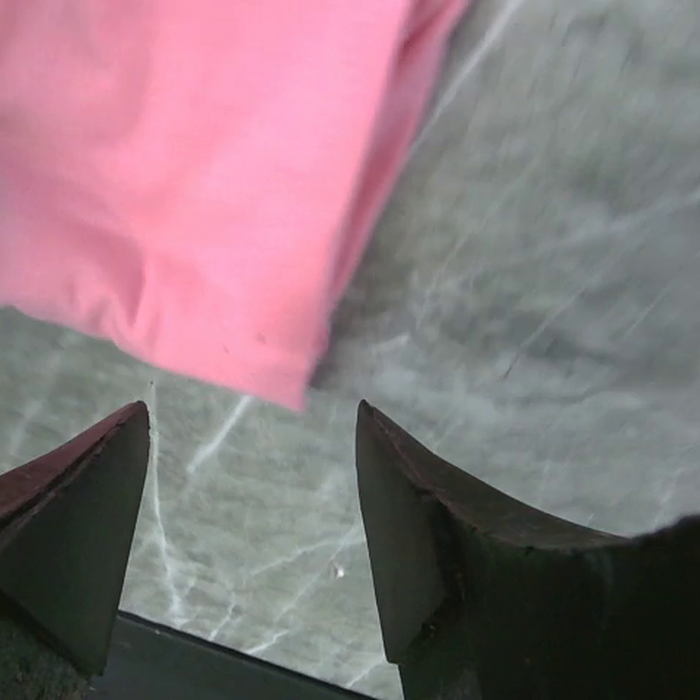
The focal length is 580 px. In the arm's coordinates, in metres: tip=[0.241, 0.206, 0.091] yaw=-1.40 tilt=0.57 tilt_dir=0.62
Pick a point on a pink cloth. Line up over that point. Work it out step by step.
Pink cloth: pixel (159, 175)
Going straight down, the gripper lands at: (296, 347)
Gap right in the picture ≈ -0.048 m
Gap up in the picture ≈ 0.055 m
Picture right, in the arm's axes = (cos(yaw), sin(yaw)) = (cos(-1.40), sin(-1.40)) = (0.170, -0.985)
Picture up, in the arm's axes = (-sin(yaw), cos(yaw)) = (0.985, 0.170)
Move = gap right × picture right + gap up × picture up = -0.048 × (0.170, -0.985) + 0.055 × (0.985, 0.170) = (0.046, 0.057) m
New position = tip + move = (0.241, 0.206) + (0.046, 0.057) = (0.287, 0.263) m
Length of the move = √(0.046² + 0.057²) = 0.073 m
Already lined up (within 0.02 m)? 0.073 ≥ 0.02, so no
